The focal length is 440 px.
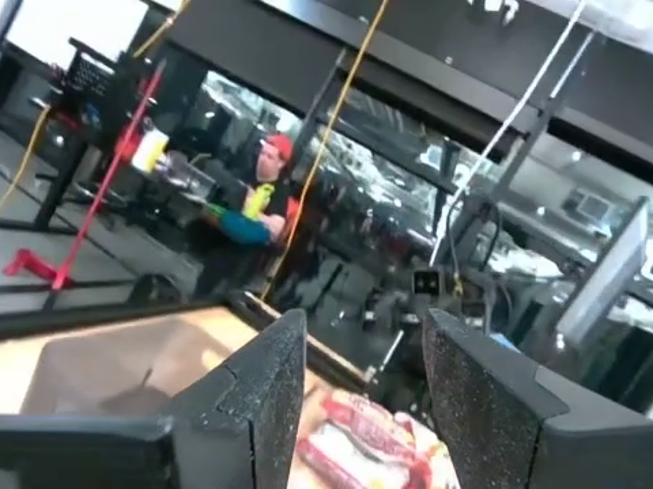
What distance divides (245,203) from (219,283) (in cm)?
50.4

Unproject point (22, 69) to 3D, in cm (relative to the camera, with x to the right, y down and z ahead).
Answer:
(-276.1, -158.6, 394.2)

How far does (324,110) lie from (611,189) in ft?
7.310

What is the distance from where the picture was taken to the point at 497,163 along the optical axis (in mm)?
3355

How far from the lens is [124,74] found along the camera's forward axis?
2207 millimetres

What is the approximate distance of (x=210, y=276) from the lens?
268.5 centimetres

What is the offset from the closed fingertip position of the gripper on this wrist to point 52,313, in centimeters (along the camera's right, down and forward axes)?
(-30.0, 5.3, 35.0)

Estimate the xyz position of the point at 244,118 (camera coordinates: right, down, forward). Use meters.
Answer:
(-0.680, -1.035, 3.625)

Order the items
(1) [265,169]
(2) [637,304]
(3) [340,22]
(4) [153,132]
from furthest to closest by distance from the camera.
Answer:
(3) [340,22] → (2) [637,304] → (1) [265,169] → (4) [153,132]

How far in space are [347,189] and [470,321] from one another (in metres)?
3.085

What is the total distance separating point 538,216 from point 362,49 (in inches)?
72.75

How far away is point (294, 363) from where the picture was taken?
0.083 meters

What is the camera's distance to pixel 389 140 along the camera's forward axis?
3548 millimetres

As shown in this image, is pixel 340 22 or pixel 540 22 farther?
pixel 340 22

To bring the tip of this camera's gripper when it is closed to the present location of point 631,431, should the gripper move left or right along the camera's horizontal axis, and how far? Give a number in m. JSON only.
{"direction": "right", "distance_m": 0.022}

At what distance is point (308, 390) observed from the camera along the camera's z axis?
0.695 meters

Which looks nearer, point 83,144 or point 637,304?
point 83,144

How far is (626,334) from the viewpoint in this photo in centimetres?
305.4

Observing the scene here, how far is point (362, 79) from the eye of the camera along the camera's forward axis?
350.8 cm

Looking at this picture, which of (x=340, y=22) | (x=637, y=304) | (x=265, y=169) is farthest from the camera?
(x=340, y=22)

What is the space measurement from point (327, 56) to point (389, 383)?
3262mm

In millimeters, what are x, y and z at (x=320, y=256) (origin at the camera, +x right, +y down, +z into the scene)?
(-54, 97, 3671)

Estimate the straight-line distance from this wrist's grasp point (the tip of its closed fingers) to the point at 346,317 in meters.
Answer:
3.579

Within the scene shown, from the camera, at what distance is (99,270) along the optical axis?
9.111 feet

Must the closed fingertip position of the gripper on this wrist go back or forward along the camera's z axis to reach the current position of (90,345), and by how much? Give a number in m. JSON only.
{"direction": "forward", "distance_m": 0.244}

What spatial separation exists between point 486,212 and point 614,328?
7.786 ft

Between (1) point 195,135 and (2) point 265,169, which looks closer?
(2) point 265,169
